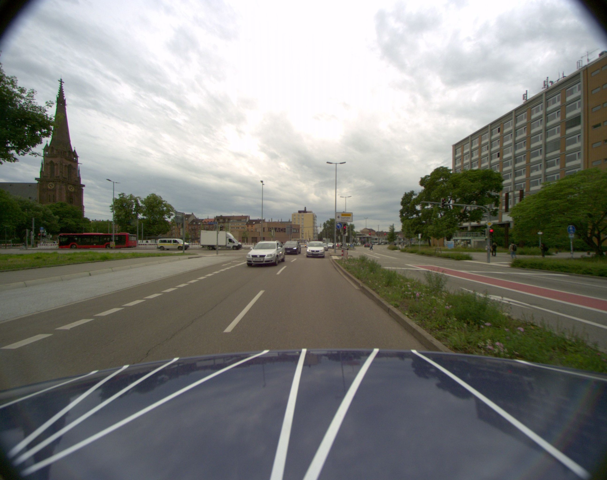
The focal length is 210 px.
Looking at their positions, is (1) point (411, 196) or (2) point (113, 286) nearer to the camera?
(2) point (113, 286)

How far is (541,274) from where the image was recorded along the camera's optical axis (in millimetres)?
12851

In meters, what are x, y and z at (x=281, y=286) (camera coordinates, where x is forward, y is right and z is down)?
(7.74, -0.84, 1.59)

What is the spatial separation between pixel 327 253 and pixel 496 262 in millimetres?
17155

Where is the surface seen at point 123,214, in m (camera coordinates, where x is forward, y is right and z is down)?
(77.59, -65.96, -10.05)

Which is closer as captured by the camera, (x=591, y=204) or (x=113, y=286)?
(x=113, y=286)

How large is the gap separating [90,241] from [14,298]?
4634cm

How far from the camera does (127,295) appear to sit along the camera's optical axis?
6.90m

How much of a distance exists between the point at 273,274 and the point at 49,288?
7.87m

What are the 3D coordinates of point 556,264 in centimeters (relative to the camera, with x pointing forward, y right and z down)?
(1351, 1596, 143)

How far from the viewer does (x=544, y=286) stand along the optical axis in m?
9.06

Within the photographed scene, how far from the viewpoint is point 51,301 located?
6.18 metres

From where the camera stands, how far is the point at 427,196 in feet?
169

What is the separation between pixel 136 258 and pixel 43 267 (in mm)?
4873

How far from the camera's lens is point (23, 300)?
6120 mm

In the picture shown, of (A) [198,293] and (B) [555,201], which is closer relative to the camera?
(A) [198,293]

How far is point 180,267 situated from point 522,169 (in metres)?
80.4

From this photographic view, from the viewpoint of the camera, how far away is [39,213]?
70.8 meters

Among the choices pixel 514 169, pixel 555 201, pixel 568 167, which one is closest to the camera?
pixel 555 201

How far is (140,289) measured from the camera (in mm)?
7696

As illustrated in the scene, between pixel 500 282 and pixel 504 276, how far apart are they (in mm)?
2534

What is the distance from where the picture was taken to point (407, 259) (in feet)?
73.9

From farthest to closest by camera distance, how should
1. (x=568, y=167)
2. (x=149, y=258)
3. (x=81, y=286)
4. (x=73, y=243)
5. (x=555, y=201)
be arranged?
1. (x=568, y=167)
2. (x=73, y=243)
3. (x=555, y=201)
4. (x=149, y=258)
5. (x=81, y=286)
